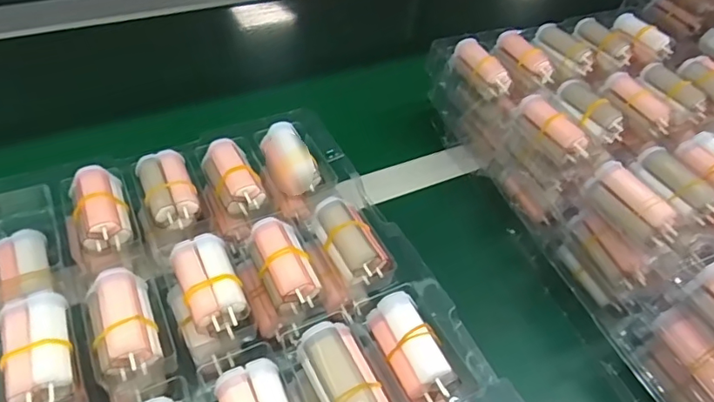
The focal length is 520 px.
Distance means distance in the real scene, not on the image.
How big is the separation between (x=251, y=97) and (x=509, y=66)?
1.142 metres

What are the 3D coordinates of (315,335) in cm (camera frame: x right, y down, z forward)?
(-2.6, 8.4, 32.5)

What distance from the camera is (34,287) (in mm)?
370

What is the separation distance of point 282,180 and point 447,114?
194 mm

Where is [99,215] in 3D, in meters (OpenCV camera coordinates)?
(-0.184, 0.010, 0.373)

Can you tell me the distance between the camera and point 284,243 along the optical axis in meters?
0.364

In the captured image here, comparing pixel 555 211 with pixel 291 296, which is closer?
pixel 291 296

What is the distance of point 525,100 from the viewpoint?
1.503ft

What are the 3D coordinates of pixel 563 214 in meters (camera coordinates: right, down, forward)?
(0.180, 0.012, 0.453)

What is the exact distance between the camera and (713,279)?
32.9cm

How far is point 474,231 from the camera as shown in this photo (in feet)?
1.695

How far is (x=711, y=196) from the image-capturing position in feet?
1.268

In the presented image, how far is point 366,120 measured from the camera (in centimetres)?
166.5

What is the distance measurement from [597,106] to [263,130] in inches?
11.54

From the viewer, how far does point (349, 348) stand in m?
0.323

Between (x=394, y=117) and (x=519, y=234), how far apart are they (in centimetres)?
121.0

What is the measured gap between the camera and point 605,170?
395mm

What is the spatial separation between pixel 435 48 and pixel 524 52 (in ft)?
0.290

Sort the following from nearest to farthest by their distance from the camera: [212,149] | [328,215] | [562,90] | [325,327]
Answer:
[325,327]
[328,215]
[212,149]
[562,90]

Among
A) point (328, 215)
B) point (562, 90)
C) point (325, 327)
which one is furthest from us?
point (562, 90)

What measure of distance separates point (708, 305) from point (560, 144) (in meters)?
0.161

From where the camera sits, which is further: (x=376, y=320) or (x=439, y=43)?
(x=439, y=43)

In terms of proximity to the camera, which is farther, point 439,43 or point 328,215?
point 439,43
